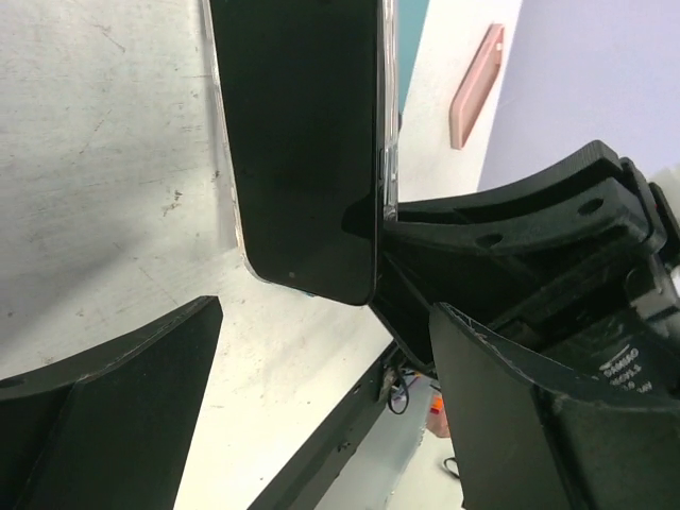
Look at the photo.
Determine whether the spot at (x=380, y=495) or the spot at (x=609, y=202) is closer to the camera.
(1) the spot at (x=380, y=495)
(2) the spot at (x=609, y=202)
(2) the spot at (x=609, y=202)
Which is closer: the spot at (x=262, y=439), the spot at (x=547, y=435)?
(1) the spot at (x=547, y=435)
(2) the spot at (x=262, y=439)
(1) the spot at (x=547, y=435)
Could you estimate how far the spot at (x=304, y=230) is from the camera?
(1) 171 mm
(2) 516 mm
(3) 297 mm
(1) 171 mm
depth of the spot at (x=300, y=165)
(1) 271 mm
(2) 93 mm
(3) 159 mm
(4) 461 mm
(3) 159 mm
Give the depth of the spot at (x=255, y=188) relative to the camera.
(1) 174 mm
(2) 106 mm
(1) 174 mm
how far between the spot at (x=547, y=435) and the spot at (x=255, y=188)
(1) 549 mm
(2) 1089 mm
(3) 140 mm
(4) 277 mm
(3) 140 mm
